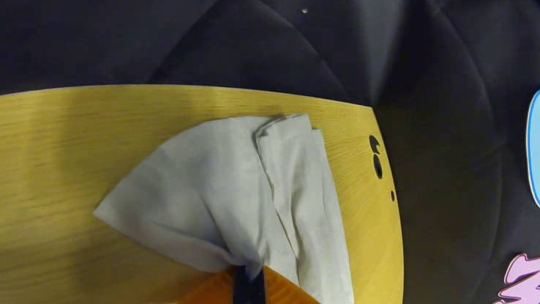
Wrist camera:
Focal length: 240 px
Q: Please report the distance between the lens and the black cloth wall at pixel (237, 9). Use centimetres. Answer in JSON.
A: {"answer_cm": 38}
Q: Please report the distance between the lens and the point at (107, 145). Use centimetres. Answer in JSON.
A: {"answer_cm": 9}
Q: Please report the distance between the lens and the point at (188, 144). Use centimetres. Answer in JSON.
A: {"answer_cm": 12}
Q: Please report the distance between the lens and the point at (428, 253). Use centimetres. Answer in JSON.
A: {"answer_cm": 51}
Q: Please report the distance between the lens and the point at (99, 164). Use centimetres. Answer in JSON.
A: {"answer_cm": 9}
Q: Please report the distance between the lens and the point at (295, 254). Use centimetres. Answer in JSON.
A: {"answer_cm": 17}
